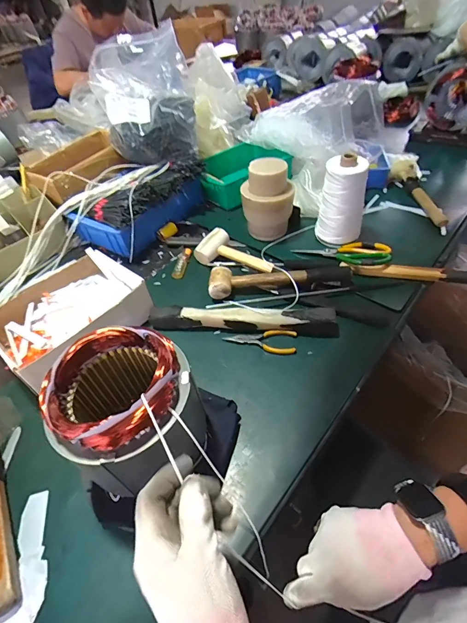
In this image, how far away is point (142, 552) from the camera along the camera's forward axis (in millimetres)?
257

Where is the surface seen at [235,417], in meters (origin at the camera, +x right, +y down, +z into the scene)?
(0.003, 0.145, 0.472)

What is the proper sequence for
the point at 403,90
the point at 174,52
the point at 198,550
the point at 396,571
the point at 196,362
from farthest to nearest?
the point at 403,90
the point at 174,52
the point at 196,362
the point at 396,571
the point at 198,550

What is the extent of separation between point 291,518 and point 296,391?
70.2 cm

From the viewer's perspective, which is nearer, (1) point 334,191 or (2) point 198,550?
(2) point 198,550

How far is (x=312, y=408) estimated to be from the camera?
0.493m

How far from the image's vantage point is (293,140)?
0.862 metres

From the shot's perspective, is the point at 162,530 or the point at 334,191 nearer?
the point at 162,530

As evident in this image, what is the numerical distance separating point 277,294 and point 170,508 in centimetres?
42.3

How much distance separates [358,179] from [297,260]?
0.186m

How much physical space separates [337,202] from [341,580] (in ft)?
1.939

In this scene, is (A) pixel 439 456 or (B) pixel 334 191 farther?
(A) pixel 439 456

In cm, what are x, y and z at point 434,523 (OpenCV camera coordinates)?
(19.6, 20.7, 33.5)

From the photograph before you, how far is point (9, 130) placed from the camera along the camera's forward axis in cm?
127.2

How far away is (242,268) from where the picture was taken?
72.3 centimetres

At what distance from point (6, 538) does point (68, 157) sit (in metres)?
0.874

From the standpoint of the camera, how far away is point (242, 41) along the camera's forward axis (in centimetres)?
225.5

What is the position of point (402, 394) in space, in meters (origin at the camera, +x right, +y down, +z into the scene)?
(0.430, 0.212, 0.873)

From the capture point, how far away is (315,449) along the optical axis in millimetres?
454

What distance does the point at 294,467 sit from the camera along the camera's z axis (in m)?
0.439

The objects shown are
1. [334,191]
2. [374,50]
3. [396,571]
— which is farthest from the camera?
[374,50]

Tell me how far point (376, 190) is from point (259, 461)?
77.5 cm

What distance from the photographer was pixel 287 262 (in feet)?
2.321
